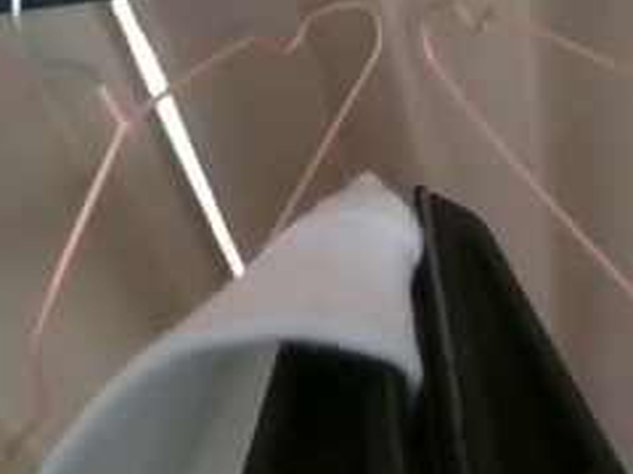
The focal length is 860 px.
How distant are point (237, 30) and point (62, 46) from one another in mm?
135

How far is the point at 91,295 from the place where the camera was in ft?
2.928

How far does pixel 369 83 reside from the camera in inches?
26.37

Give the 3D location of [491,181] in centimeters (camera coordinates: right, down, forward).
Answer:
(14.9, -4.7, 73.4)

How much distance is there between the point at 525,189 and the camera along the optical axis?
74.2 centimetres

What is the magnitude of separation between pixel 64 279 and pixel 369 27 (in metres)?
0.421

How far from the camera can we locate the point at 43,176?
766 mm

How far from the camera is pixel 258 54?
65.7 cm

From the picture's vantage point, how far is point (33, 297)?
88.3cm

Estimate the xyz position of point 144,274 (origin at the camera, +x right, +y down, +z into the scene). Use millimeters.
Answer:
(-168, 37, 848)

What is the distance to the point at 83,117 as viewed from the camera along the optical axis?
708mm

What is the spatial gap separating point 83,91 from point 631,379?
615 mm

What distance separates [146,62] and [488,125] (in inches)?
10.69

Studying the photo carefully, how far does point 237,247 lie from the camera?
0.811m

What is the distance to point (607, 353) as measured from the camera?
87.1 centimetres

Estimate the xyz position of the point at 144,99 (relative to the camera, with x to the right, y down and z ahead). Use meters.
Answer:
(-0.136, -0.108, 0.689)
